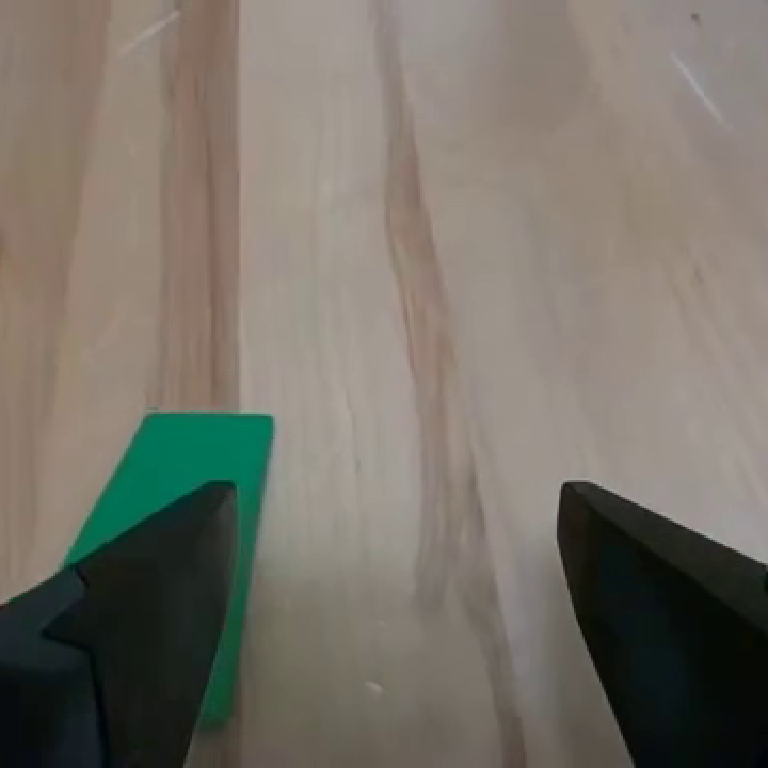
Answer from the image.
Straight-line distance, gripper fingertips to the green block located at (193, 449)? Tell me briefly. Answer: 2.1 inches away.
